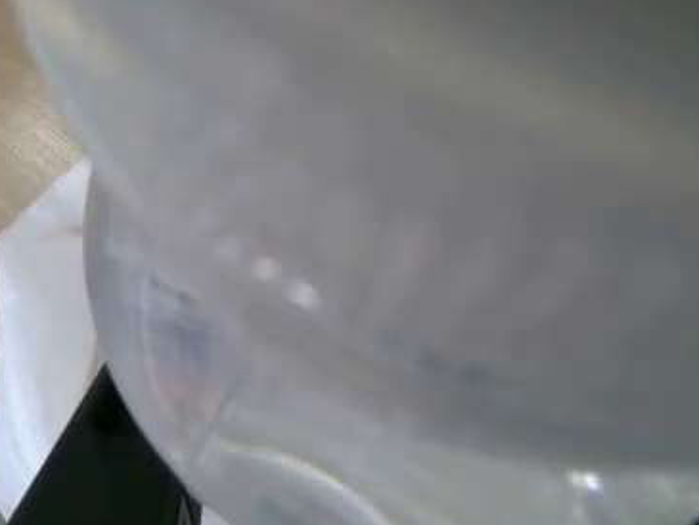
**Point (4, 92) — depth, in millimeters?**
Roughly 376 millimeters.

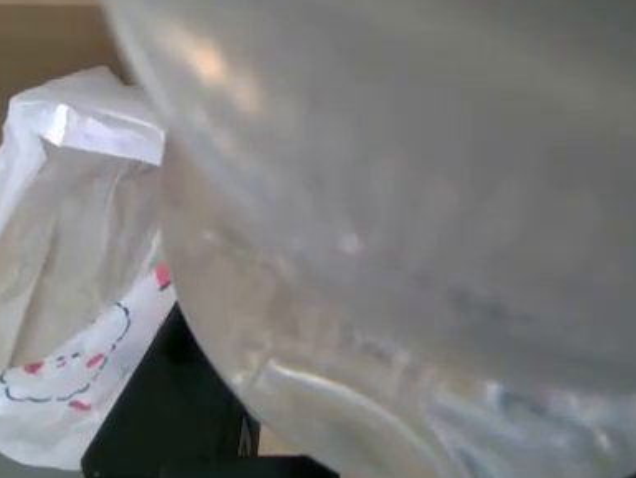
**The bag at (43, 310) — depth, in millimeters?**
Roughly 504 millimeters.

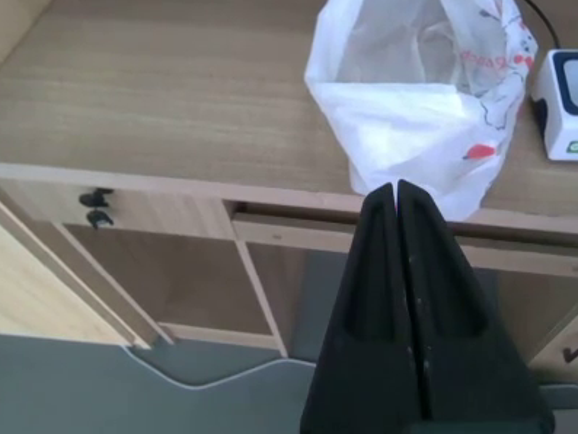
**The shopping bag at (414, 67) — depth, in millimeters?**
Roughly 520 millimeters.

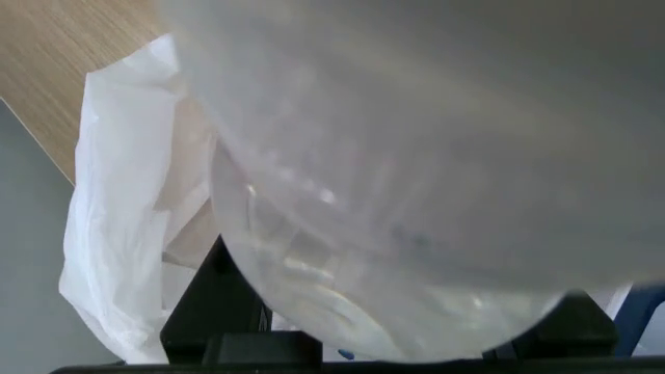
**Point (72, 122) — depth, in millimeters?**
Roughly 235 millimeters.

